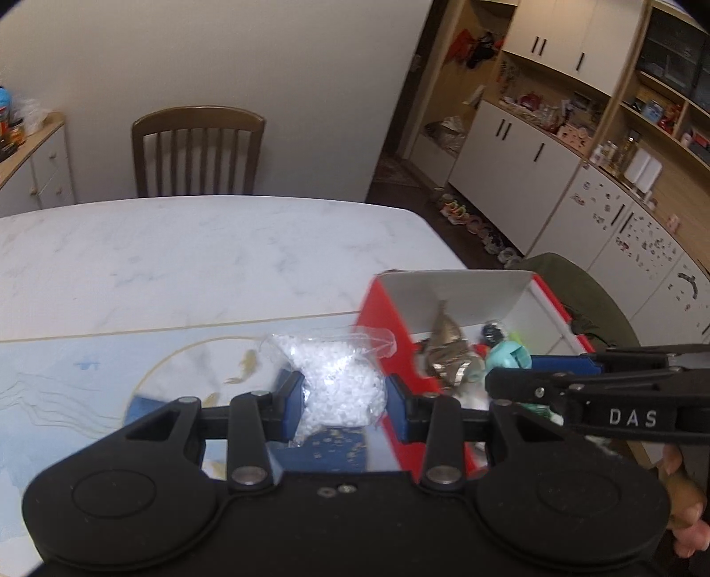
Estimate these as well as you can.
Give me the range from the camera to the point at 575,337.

About 36.9 cm

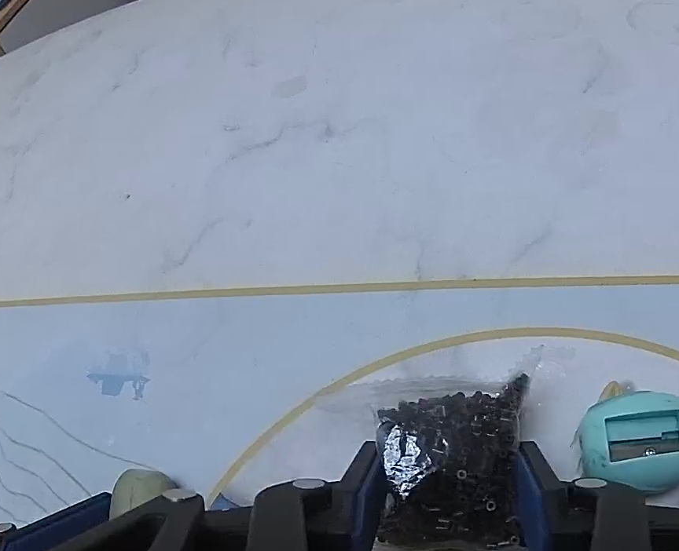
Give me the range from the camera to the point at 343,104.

About 28.8 cm

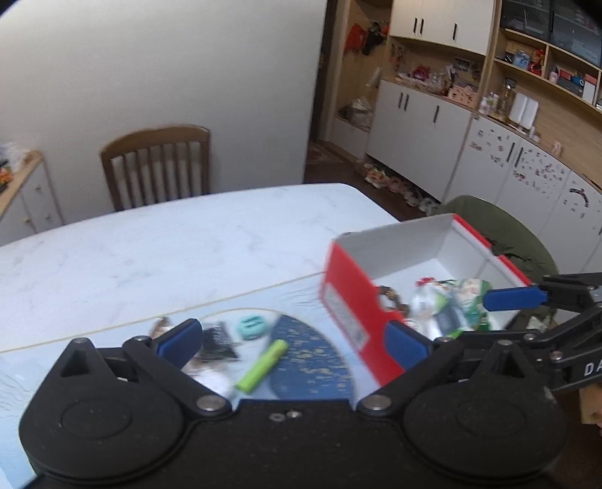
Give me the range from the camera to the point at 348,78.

About 257.3 cm

